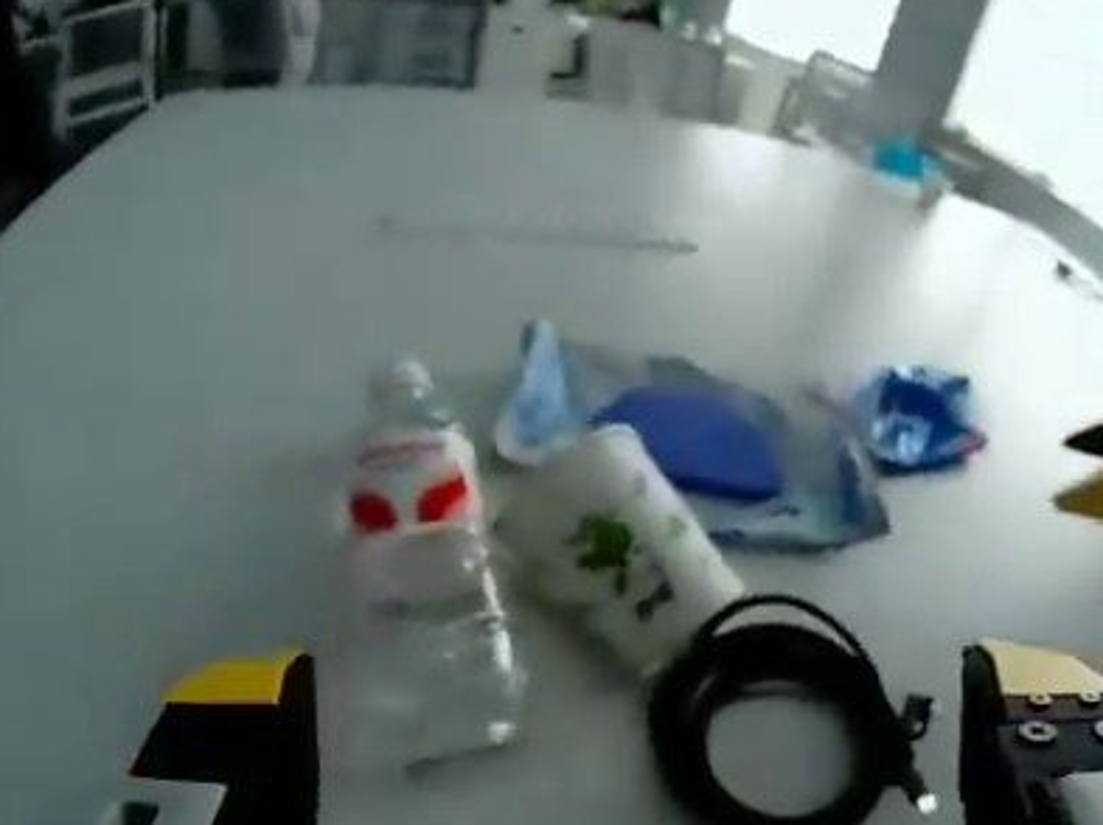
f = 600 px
1. If the gripper were directly over the bottle at pixel (430, 680) but should be over the paper cup, which way should it shift to correct the error, right or left?
Right
2. In a horizontally flipped copy of this photo, is the paper cup to the left or right of the bottle at pixel (430, 680)?
Left
